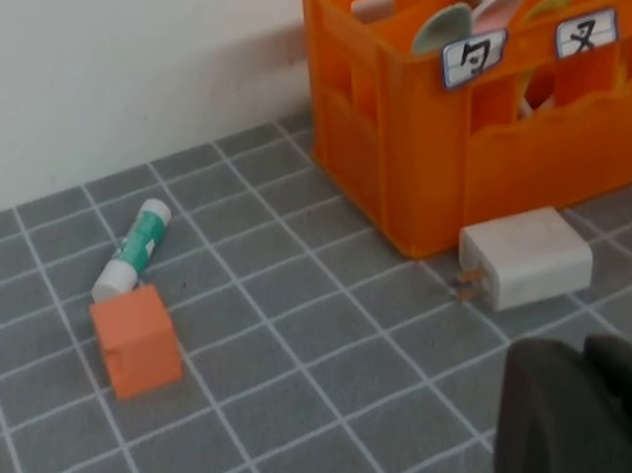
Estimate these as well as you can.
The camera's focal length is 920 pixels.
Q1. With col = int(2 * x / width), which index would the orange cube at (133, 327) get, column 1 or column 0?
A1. Column 0

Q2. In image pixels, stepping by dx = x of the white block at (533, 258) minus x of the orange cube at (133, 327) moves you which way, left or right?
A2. Right

